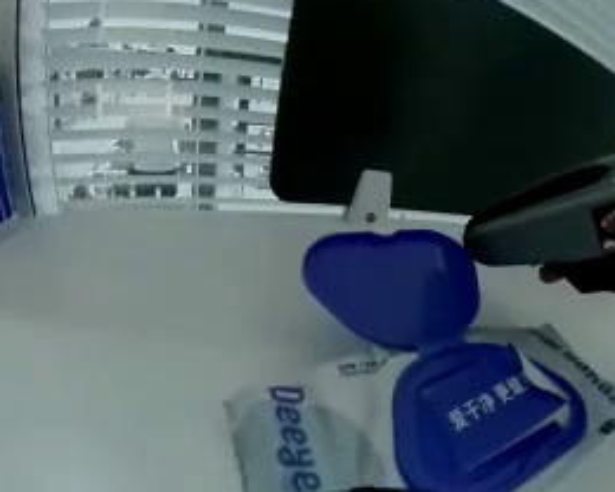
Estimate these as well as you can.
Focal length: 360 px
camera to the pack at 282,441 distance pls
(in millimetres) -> 120 millimetres, roughly.
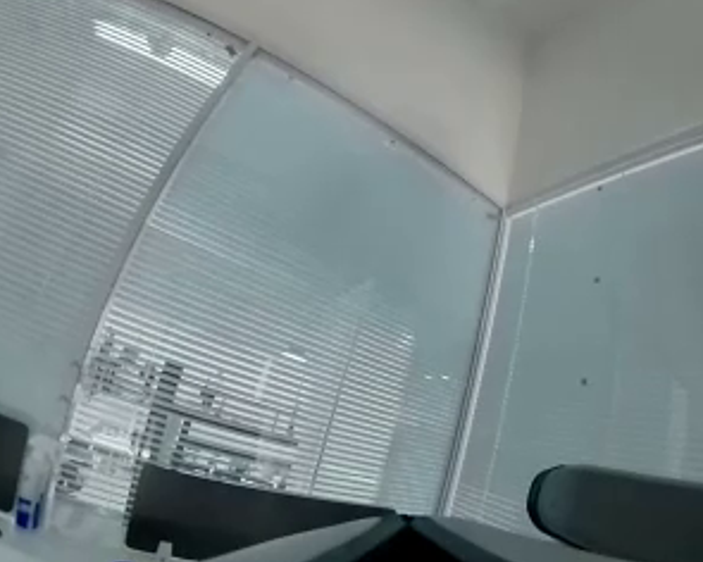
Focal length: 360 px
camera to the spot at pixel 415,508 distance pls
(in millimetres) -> 1076 millimetres, roughly.
